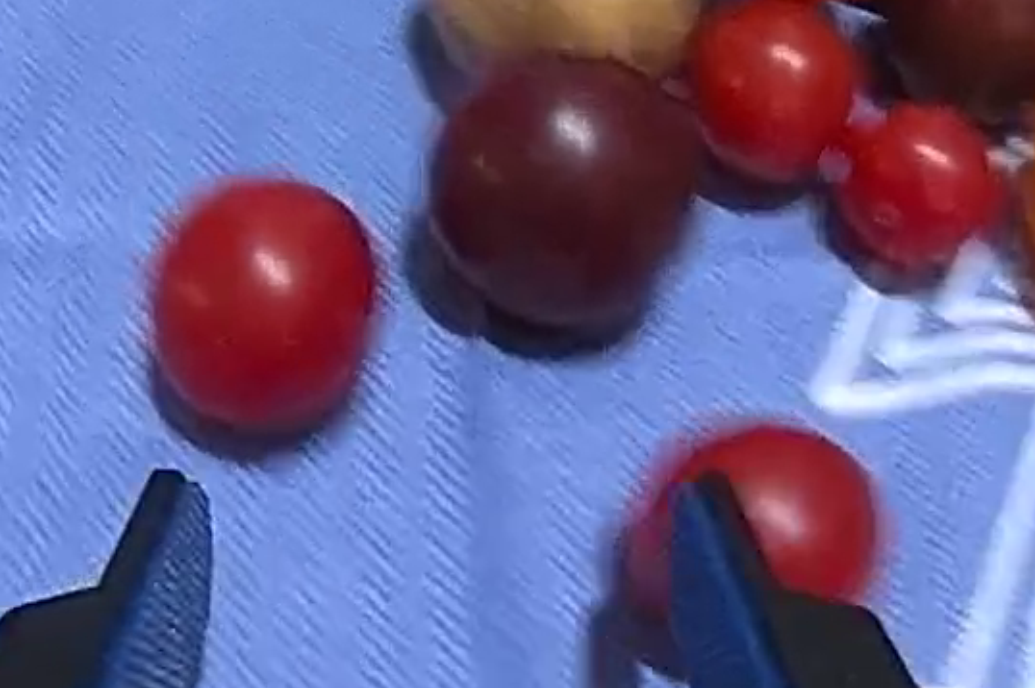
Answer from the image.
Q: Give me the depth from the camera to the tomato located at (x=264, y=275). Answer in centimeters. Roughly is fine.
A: Estimated at 14 cm.
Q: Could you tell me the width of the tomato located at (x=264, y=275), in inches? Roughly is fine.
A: It's about 1 in across.
